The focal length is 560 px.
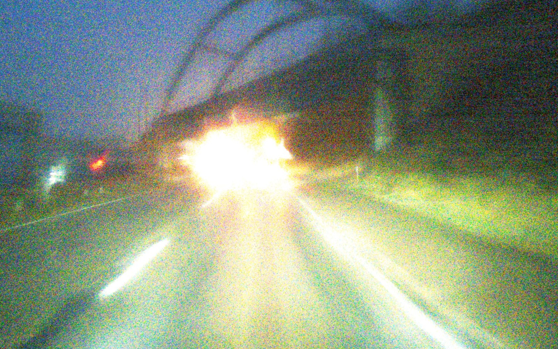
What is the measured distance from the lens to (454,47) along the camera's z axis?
27050mm

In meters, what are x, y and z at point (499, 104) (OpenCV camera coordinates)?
(7.22, -2.20, 18.22)

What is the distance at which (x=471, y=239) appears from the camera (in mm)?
9795

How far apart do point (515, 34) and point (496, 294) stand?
2105 centimetres

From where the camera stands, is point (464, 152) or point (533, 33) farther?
point (533, 33)

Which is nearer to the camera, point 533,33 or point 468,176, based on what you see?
point 468,176

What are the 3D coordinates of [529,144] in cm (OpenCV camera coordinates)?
(572, -66, 1277)

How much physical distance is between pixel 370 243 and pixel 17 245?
6.31 m

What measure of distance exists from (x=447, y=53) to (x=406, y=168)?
9.31 metres

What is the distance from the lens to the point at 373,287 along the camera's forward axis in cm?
695

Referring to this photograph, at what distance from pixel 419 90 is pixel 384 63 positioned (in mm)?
2276

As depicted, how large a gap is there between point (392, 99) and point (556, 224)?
1984cm

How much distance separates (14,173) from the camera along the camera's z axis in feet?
203

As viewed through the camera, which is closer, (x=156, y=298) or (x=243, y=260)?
(x=156, y=298)

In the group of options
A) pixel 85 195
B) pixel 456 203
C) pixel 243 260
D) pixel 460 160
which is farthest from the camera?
pixel 85 195

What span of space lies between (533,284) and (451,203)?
8283 millimetres

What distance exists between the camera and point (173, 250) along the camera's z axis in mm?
9436

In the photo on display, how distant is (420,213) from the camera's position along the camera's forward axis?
14.8 metres

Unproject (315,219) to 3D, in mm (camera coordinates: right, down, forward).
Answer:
(1001, 1159, 15079)

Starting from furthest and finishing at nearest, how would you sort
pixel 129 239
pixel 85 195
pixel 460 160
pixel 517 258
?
pixel 85 195
pixel 460 160
pixel 129 239
pixel 517 258

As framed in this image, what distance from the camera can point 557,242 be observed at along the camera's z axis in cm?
896

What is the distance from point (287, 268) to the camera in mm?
8088

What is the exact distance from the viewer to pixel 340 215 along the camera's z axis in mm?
14750
